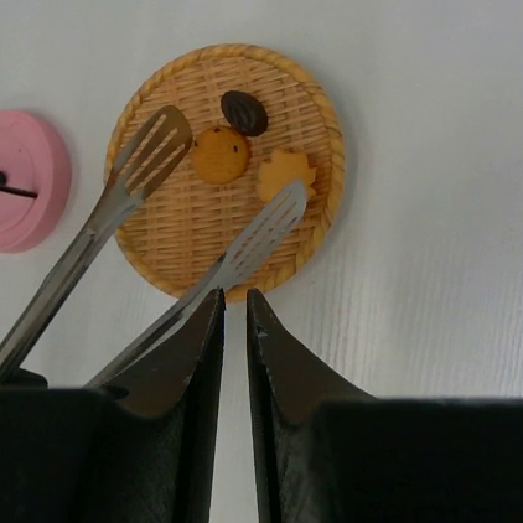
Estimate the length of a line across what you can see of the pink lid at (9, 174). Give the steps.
Actual span ≈ 11.9 cm
Edges: (9, 110), (9, 252)
Span in pixels = 252 − 110 = 142 px
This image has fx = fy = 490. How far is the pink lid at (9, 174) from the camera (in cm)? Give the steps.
Distance = focal length × actual span / span in pixels = 490 × 11.9 / 142 = 41.1 cm
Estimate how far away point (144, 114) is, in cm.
35.7
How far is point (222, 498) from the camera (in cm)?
33.0
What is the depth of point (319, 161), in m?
0.309
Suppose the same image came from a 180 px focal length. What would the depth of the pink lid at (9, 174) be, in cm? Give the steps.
Distance = focal length × actual span / span in pixels = 180 × 11.9 / 142 = 15.1 cm
